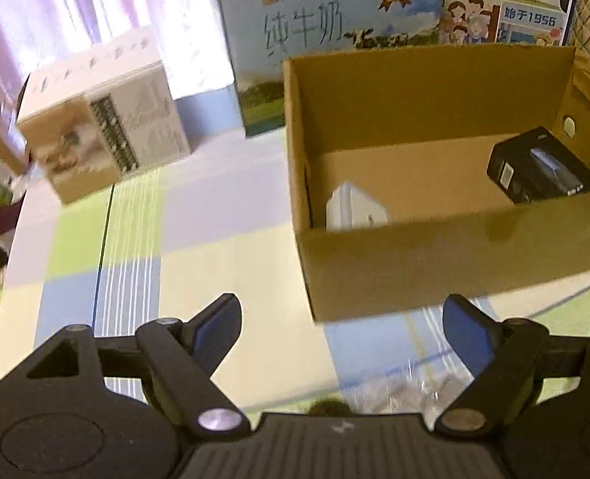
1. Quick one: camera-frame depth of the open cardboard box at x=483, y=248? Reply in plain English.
The open cardboard box at x=483, y=248 sits about 10 inches away.
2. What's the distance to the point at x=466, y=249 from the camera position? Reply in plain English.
The depth is 10 inches.
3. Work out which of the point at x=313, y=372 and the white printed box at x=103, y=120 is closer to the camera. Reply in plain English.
The point at x=313, y=372, I think.
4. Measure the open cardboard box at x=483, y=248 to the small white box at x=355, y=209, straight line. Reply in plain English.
roughly 5 inches
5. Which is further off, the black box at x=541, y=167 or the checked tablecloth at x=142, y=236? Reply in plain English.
The checked tablecloth is the farther one.
